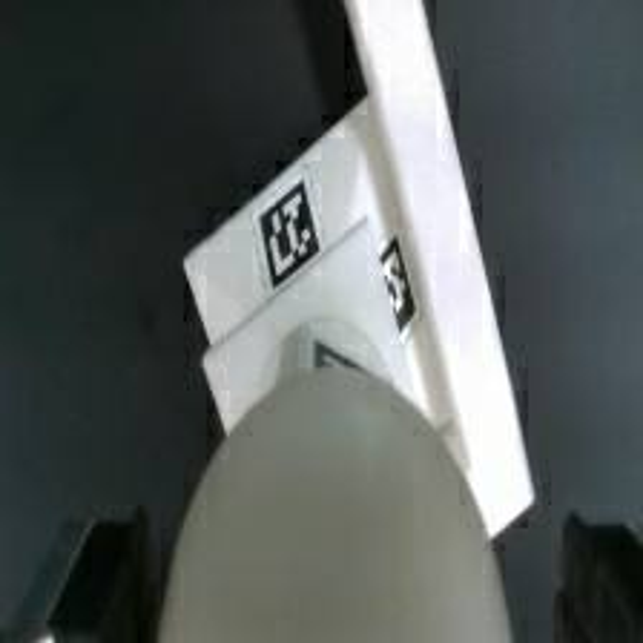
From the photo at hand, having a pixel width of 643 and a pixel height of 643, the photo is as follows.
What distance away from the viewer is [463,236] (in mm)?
168

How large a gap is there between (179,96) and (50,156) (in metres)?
0.056

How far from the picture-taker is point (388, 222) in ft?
0.607

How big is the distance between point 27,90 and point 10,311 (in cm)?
5.5

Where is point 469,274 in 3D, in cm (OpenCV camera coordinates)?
(5.4, -0.9, 17.0)

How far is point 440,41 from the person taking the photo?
0.613ft

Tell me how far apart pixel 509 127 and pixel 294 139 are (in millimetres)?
91

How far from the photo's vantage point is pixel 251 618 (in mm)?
72

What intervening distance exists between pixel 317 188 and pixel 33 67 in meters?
0.119

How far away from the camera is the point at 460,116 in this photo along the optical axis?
0.628 ft

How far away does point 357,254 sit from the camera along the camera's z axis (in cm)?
13.5

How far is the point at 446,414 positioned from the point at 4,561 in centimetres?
21.0

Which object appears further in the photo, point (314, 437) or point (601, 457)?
point (601, 457)

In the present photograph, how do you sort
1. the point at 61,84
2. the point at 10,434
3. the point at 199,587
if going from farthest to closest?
the point at 10,434, the point at 61,84, the point at 199,587

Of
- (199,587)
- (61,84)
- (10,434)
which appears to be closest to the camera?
(199,587)

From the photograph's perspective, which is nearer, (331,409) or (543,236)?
(331,409)

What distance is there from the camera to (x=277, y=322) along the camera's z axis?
0.450 ft

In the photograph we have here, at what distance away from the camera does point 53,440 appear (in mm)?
206

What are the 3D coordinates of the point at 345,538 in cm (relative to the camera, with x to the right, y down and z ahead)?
(0.3, 2.0, 7.4)

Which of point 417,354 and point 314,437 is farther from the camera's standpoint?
point 417,354

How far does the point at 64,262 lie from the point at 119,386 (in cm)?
3.7

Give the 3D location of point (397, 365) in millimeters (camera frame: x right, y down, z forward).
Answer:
(22, 9, 140)

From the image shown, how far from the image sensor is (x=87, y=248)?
0.195 metres
